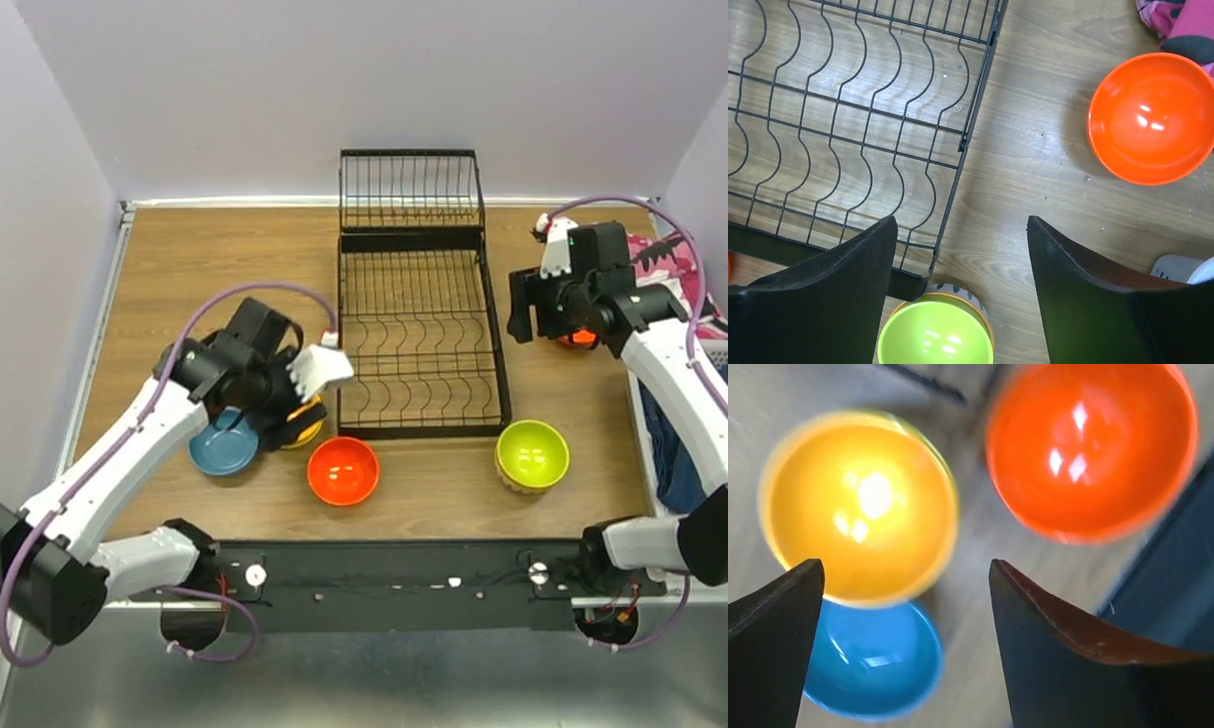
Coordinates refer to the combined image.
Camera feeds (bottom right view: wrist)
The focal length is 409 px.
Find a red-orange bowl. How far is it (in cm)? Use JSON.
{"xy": [1093, 436], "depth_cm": 25.6}
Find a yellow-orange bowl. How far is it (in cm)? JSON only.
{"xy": [859, 506], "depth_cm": 27.1}
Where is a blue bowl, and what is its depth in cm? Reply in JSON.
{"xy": [876, 660], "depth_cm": 33.6}
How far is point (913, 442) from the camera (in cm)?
22.0
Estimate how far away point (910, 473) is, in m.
0.254
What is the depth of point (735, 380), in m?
0.280
